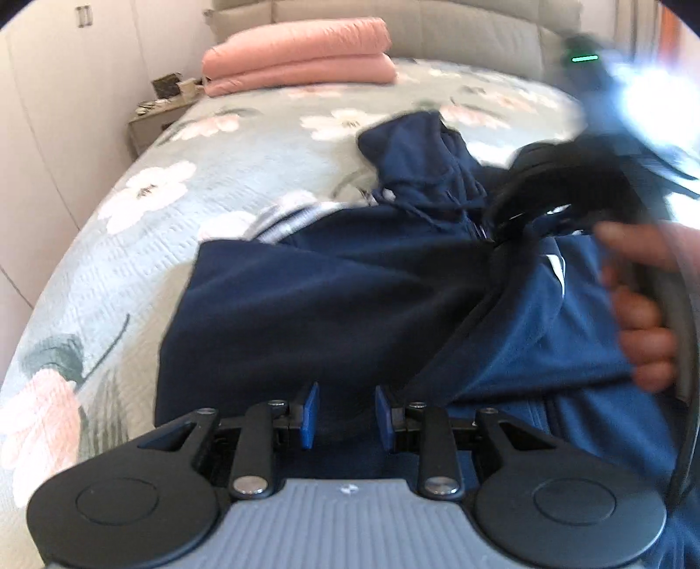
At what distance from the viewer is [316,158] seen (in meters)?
0.487

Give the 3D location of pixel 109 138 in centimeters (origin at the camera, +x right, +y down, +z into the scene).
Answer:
(-111.9, -81.8, 106.1)

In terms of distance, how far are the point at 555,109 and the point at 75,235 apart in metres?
1.918

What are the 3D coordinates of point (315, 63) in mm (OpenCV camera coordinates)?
(-106, -771, 798)

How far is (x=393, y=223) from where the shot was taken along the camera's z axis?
0.319m

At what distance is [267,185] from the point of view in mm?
434

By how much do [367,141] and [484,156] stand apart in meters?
0.218

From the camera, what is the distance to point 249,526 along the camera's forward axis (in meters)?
0.048

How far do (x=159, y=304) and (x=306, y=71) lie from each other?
901mm

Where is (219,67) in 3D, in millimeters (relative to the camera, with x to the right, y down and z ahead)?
(-414, -786, 773)

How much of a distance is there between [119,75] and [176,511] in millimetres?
1881

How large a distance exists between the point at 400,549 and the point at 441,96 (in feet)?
3.344

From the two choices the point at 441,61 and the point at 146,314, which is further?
the point at 441,61

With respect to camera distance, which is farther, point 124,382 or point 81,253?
point 81,253

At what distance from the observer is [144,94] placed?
1.230 metres

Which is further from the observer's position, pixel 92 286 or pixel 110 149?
pixel 110 149

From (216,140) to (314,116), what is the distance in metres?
0.220

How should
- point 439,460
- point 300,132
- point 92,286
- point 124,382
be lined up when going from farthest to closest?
1. point 300,132
2. point 92,286
3. point 124,382
4. point 439,460

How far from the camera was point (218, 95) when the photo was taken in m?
0.836

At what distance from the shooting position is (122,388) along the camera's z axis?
229mm

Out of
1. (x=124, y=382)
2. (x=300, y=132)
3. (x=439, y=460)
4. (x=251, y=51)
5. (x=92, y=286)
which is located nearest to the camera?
(x=439, y=460)

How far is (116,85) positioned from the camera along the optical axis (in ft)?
3.264

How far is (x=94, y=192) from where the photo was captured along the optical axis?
1.046 metres
